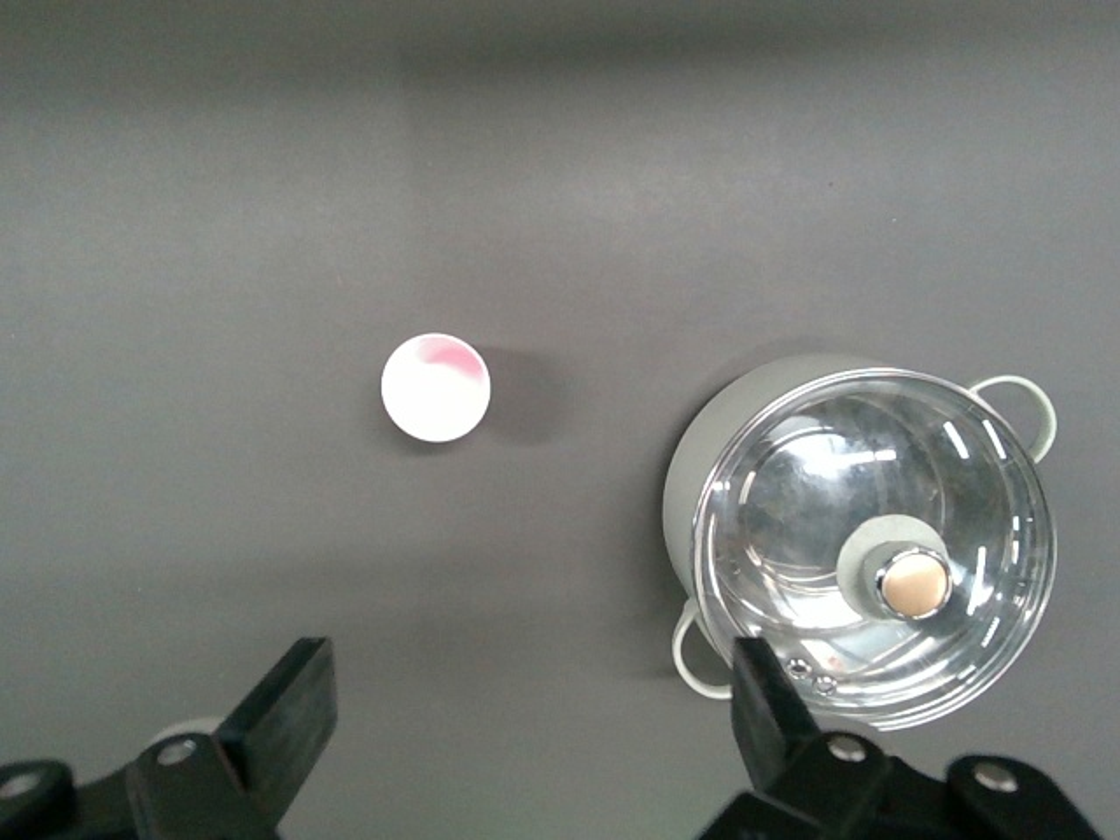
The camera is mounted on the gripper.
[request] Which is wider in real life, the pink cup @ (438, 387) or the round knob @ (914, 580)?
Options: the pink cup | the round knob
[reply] the pink cup
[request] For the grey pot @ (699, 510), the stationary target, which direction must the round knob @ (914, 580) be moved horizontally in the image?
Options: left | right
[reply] left
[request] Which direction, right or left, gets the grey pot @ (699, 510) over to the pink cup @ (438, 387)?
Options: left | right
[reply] left
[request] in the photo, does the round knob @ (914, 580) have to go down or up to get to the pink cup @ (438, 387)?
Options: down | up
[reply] up
